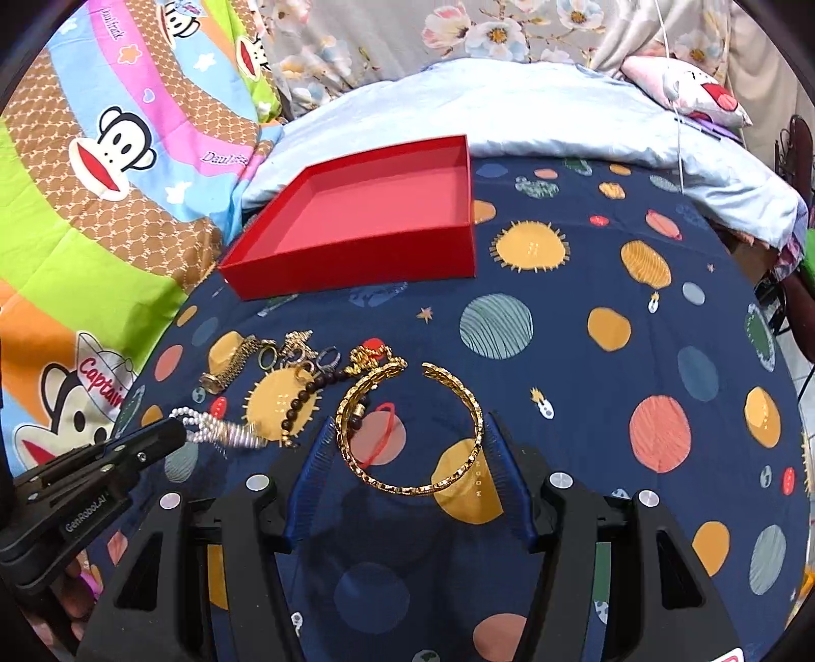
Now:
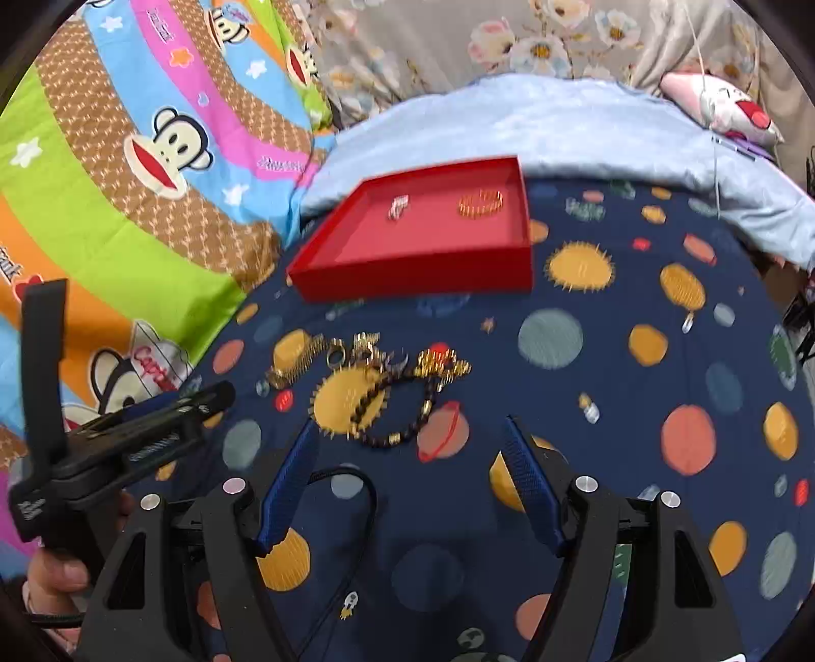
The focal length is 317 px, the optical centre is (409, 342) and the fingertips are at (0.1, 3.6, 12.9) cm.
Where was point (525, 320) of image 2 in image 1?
[466, 307]
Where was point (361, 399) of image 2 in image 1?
[292, 403]
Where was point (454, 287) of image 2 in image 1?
[391, 275]
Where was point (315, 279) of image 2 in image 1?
[248, 273]
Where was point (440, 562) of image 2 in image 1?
[384, 581]
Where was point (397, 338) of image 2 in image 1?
[328, 334]
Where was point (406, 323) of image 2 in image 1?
[338, 317]
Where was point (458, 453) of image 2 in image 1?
[394, 460]
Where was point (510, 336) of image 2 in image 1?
[451, 326]
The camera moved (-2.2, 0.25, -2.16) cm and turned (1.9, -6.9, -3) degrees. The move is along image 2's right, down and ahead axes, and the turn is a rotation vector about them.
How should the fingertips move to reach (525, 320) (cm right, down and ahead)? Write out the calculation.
Same point in image 1: (466, 307)
Lens distortion: too large to triangulate
Depth: about 23.1 cm
Right of the camera: about 8.9 cm
Down from the camera: about -1.7 cm
Offset = (right, down, depth) - fingertips = (8.9, -1.7, 23.1) - (0.1, 3.6, 12.9) = (8.8, -5.3, 10.2) cm
Between the fingers? no
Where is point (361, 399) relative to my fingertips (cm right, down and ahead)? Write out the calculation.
Same point in image 1: (292, 403)
Lens distortion: too large to triangulate
Depth: about 23.6 cm
Right of the camera = (x - centre x) * depth / focal length = (361 - 409) * 23.6 / 317 = -3.6 cm
Down from the camera = (y - centre y) * depth / focal length = (399 - 342) * 23.6 / 317 = 4.2 cm
Offset = (right, down, depth) - fingertips = (-3.6, 4.2, 23.6) - (0.1, 3.6, 12.9) = (-3.7, 0.6, 10.7) cm
Between the fingers? no
